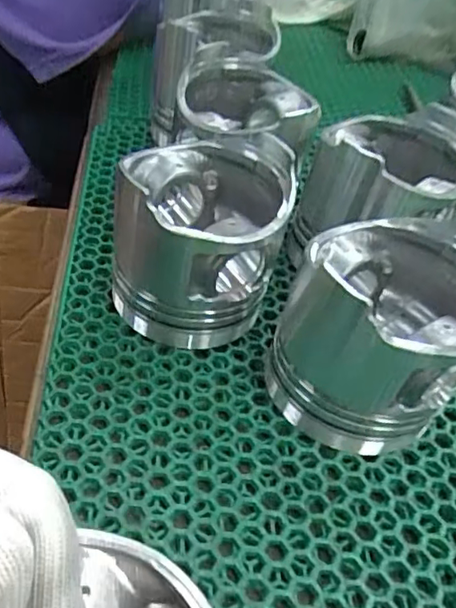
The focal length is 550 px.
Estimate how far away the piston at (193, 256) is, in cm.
30.6
